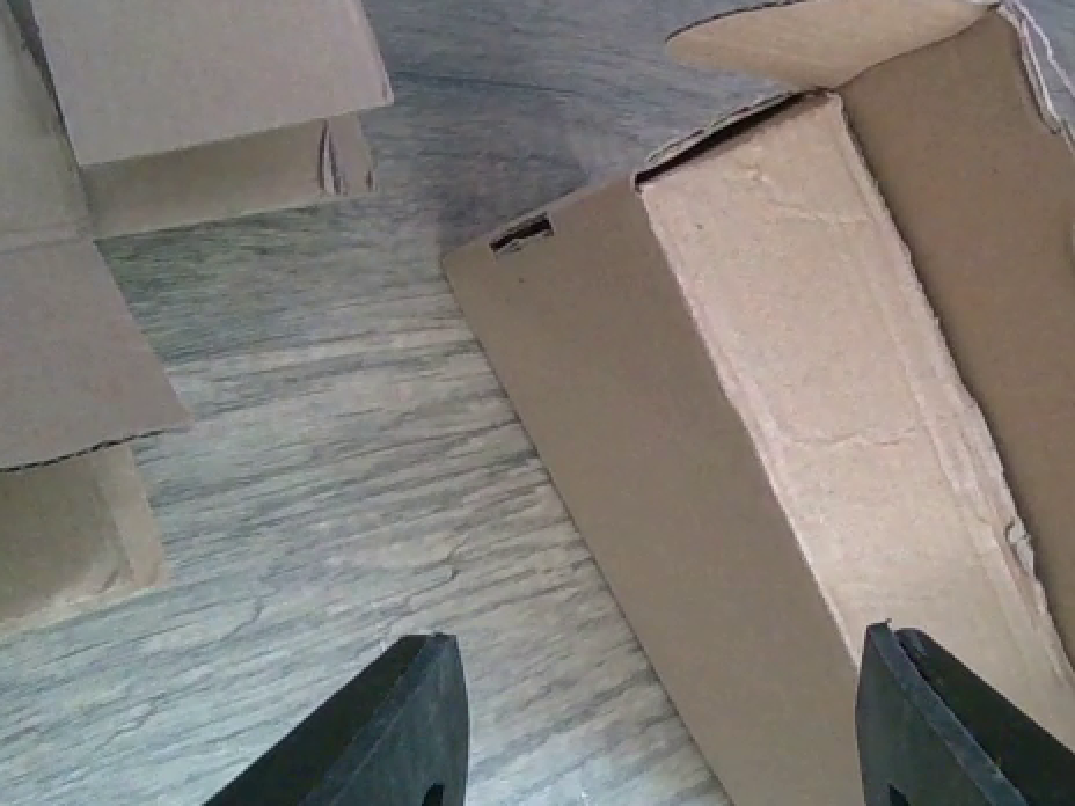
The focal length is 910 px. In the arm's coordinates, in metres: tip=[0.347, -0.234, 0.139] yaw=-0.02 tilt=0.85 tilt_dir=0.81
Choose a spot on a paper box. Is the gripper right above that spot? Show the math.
Paper box: at (142, 47)
Going straight down, the gripper lands at: (304, 589)
Offset right in the image ≈ -0.042 m
Offset up in the image ≈ 0.102 m
Image right, in the arm's axes = (cos(yaw), sin(yaw)) = (cos(-0.02), sin(-0.02)) = (1.000, -0.020)
Image up, in the arm's axes = (-sin(yaw), cos(yaw)) = (0.020, 1.000)
Move = offset right × image right + offset up × image up = -0.042 × (1.000, -0.020) + 0.102 × (0.020, 1.000) = (-0.040, 0.103) m
New position = tip + move = (0.347, -0.234) + (-0.040, 0.103) = (0.307, -0.131) m
Length of the move = √((-0.040)² + 0.103²) = 0.110 m
Lined up (within 0.02 m)? 0.110 ≥ 0.02, so no
